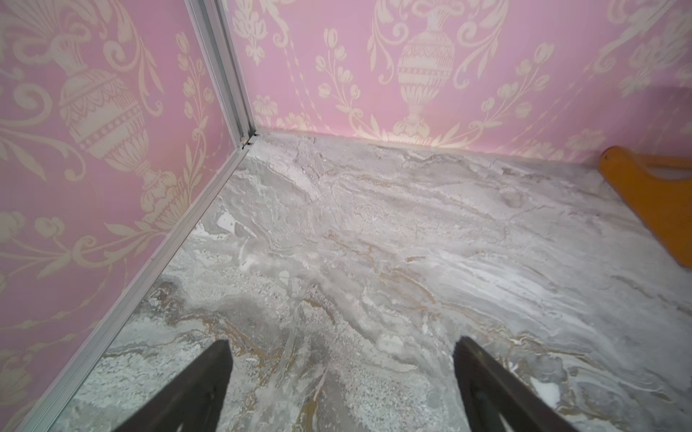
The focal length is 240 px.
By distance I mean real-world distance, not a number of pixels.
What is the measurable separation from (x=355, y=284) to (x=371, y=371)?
76 mm

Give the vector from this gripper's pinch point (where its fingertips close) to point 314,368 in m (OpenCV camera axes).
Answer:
(-0.025, 0.073, 0.110)

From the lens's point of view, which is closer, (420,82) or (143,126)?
(143,126)

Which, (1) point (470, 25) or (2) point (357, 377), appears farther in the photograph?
(1) point (470, 25)

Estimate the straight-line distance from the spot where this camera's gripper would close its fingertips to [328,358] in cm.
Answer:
13.4

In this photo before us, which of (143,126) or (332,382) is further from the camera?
(143,126)

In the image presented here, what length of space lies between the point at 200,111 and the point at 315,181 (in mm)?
216

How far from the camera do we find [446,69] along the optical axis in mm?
364

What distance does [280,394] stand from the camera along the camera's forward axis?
0.636ft

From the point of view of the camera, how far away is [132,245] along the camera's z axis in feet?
0.99

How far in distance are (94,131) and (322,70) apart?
30.1 cm

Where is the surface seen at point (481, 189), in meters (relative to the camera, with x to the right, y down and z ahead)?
(0.201, -0.031, 0.354)

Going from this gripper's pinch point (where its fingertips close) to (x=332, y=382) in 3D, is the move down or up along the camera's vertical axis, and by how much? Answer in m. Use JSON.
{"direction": "down", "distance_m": 0.081}

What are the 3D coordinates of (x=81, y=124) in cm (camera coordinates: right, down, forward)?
(-25.4, -8.0, 23.5)

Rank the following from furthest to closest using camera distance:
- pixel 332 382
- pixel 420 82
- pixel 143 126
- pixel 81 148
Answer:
1. pixel 420 82
2. pixel 143 126
3. pixel 81 148
4. pixel 332 382

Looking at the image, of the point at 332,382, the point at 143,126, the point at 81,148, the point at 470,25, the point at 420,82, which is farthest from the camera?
the point at 420,82

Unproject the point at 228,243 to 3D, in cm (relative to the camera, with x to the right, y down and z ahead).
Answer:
(-13.6, 3.5, 28.8)

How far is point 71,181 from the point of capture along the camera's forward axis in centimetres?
23.3

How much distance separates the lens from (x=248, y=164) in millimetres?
385

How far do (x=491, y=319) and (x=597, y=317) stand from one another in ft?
0.35

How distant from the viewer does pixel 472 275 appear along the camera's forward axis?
0.27m

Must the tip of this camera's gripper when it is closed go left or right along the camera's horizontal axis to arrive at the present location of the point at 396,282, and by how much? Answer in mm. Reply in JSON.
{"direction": "right", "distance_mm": 56}

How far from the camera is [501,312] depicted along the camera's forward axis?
24.0cm

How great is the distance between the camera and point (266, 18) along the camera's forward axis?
36.2cm

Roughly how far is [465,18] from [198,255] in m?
0.44

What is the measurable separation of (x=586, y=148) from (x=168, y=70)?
0.65 metres

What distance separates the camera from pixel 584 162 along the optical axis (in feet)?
1.38
